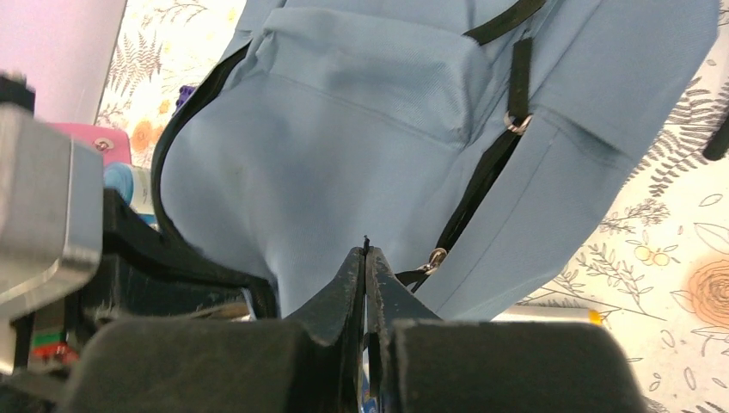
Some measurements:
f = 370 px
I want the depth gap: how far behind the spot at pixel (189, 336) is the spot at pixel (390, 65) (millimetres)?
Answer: 177 mm
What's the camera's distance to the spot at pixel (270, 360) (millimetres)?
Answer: 32 mm
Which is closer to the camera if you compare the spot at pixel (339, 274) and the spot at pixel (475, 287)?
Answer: the spot at pixel (339, 274)
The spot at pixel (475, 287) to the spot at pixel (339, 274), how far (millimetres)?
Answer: 96 mm
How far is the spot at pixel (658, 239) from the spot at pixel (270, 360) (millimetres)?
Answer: 287 mm
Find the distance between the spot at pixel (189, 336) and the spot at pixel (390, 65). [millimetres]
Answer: 202 mm
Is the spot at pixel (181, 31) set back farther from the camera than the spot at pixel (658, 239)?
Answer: yes
